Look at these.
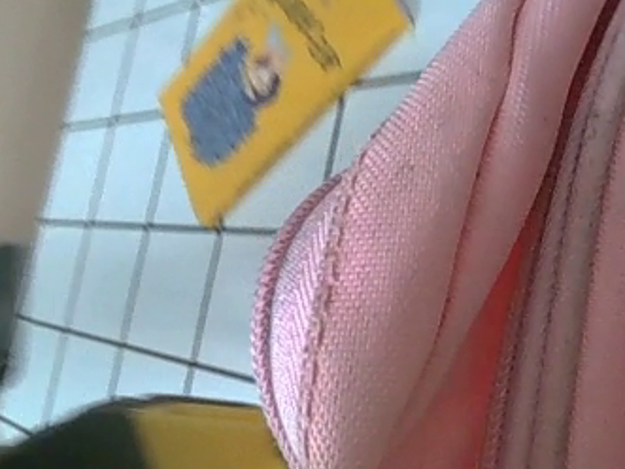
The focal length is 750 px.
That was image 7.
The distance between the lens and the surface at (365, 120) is 18.8 inches.
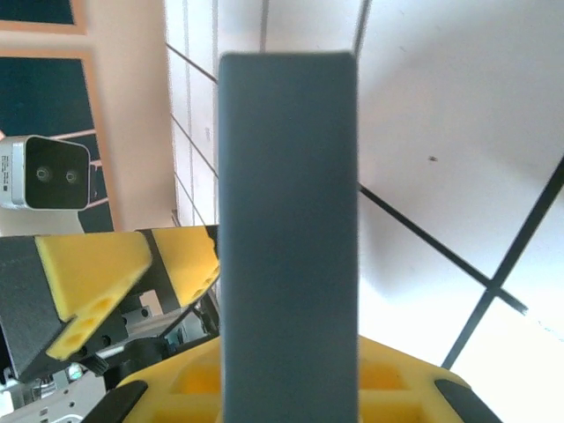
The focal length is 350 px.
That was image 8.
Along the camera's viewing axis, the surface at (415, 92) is 5.4 inches out.
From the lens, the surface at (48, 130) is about 20.3 inches away.
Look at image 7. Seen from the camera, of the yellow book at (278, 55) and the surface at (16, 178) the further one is the surface at (16, 178).
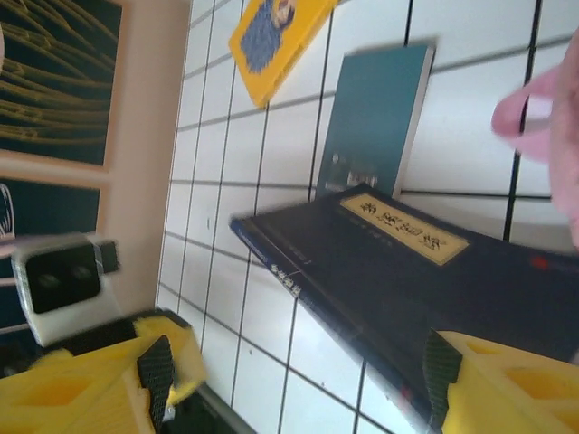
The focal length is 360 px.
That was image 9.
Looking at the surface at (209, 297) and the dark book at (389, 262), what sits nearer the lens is the dark book at (389, 262).
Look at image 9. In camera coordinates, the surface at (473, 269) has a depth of 8.1 inches.
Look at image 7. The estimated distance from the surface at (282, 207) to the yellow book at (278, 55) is 4.3 inches.
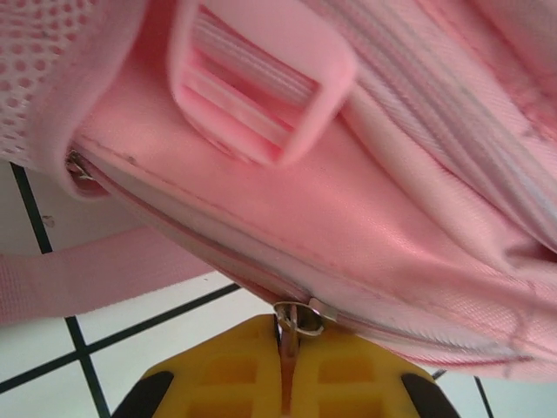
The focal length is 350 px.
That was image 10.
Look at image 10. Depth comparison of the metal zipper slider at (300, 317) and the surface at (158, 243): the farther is the surface at (158, 243).
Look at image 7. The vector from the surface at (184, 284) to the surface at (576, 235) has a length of 19.0 inches.
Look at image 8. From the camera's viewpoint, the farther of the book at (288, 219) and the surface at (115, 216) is the surface at (115, 216).
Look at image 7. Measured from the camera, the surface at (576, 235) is 4.3 inches away.
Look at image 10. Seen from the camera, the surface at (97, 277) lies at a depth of 5.7 inches.
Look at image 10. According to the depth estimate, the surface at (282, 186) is 2.5 inches from the camera.
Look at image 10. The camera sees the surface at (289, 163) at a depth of 2.5 inches.
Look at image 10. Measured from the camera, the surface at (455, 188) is 2.4 inches away.
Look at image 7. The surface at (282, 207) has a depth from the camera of 20.2 inches.
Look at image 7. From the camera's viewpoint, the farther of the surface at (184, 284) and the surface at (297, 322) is the surface at (184, 284).
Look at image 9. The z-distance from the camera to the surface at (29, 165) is 23.7 inches.
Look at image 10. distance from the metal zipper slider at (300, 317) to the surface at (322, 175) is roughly 1.1 inches
